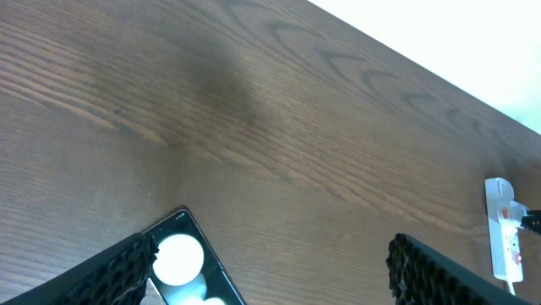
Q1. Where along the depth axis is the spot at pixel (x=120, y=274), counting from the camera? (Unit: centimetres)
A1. Roughly 7.7 cm.

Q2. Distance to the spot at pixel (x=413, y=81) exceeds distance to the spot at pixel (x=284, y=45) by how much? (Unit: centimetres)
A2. Roughly 12.4 cm.

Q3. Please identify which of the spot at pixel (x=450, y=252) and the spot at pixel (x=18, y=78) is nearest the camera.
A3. The spot at pixel (x=18, y=78) sits closer.

